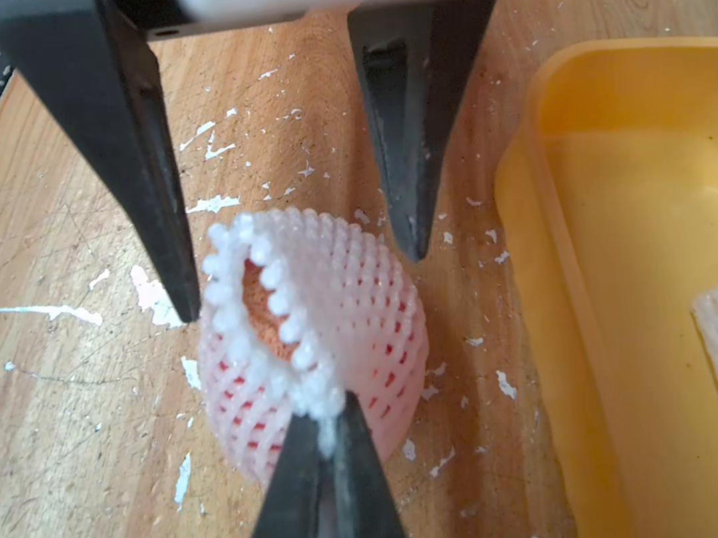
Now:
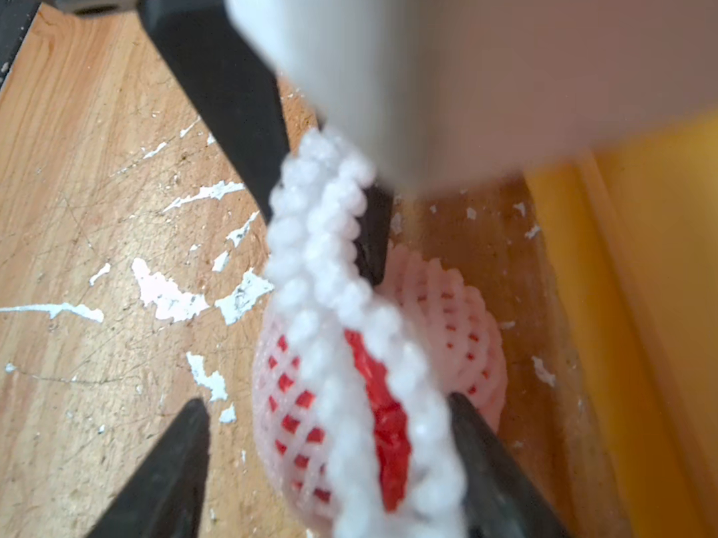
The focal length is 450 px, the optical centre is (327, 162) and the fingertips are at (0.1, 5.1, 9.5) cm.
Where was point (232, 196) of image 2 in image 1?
[228, 210]
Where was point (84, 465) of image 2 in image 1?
[81, 461]
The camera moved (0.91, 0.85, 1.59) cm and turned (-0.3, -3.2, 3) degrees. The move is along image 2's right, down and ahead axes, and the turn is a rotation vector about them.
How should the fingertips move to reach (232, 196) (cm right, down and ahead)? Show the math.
Same point in image 1: (228, 210)
Lens distortion: small
Corrected for the turn = (228, 210) rotated by (0.3, 3.2, -3) degrees = (257, 212)
Disparity in x = 257 - 232 = 25 px
Pixels from centre = 257 - 327 = -70 px
Depth = (focal length · move right - pixels from centre · move ahead) / disparity = (450 · 0.91 - (-70) · 1.59) / 25 = (409.5 - (-111.3)) / 25 = 520.8 / 25 = 20.8 cm
Right of the camera = (x - centre x) · depth / focal length = (232 - 327) · 20.8 / 450 = -4.4 cm
Down from the camera = (y - centre y) · depth / focal length = (196 - 162) · 20.8 / 450 = 1.6 cm
From the fingertips = (right, down, depth) - fingertips = (-4.4, 1.6, 20.8) - (0.1, 5.1, 9.5) = (-4.5, -3.5, 11.3) cm
Between the fingers? no
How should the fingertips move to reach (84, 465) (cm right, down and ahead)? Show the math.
Same point in image 1: (81, 461)
Lens distortion: small
Corrected for the turn = (81, 461) rotated by (0.3, 3.2, -3) degrees = (129, 461)
Disparity in x = 129 - 84 = 45 px
Pixels from centre = 129 - 327 = -198 px
Depth = (focal length · move right - pixels from centre · move ahead) / disparity = (450 · 0.91 - (-198) · 1.59) / 45 = (409.5 - (-314.82)) / 45 = 724.32 / 45 = 16.1 cm
Right of the camera ≈ -8.7 cm
Down from the camera ≈ 10.2 cm
From the fingertips = (right, down, depth) - fingertips = (-8.7, 10.2, 16.1) - (0.1, 5.1, 9.5) = (-8.8, 5.1, 6.6) cm
Between the fingers? no
